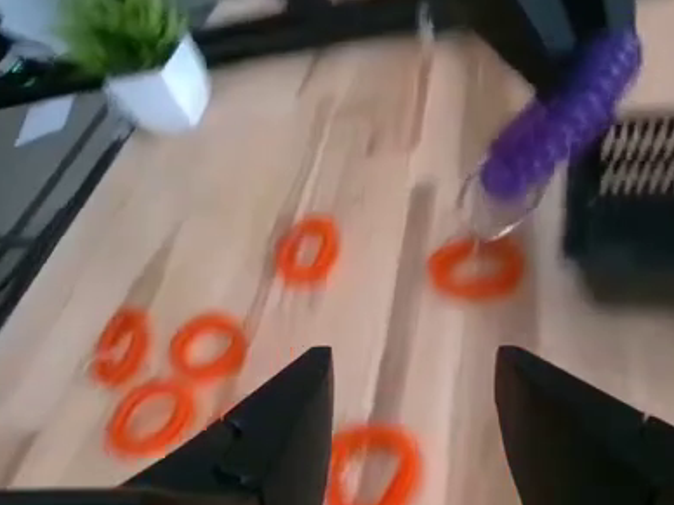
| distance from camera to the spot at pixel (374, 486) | 27.5 cm |
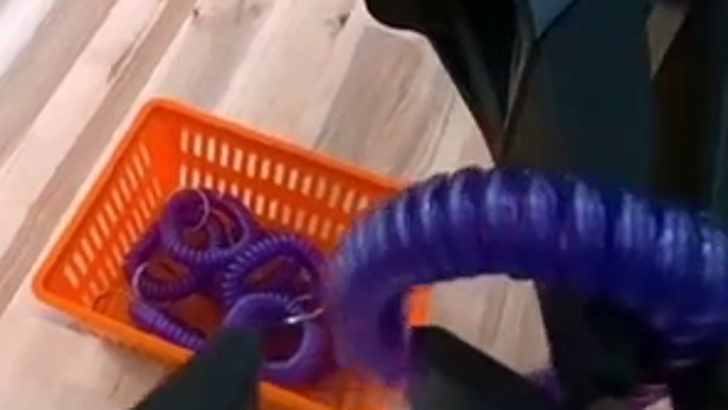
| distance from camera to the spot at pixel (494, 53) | 11.7 cm |
